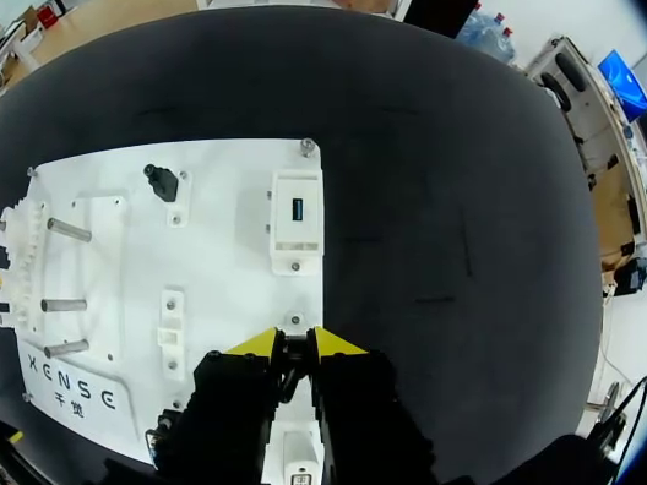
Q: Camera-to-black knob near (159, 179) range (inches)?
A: 4.5 in
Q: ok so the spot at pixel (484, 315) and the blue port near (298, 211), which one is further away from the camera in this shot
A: The spot at pixel (484, 315)
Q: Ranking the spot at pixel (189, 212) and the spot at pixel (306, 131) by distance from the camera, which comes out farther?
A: The spot at pixel (306, 131)
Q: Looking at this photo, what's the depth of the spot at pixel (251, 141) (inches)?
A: 6.4 in
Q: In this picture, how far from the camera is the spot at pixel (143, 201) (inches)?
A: 5.7 in
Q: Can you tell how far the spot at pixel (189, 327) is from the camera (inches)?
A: 5.3 in
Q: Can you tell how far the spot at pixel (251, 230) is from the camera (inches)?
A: 5.9 in
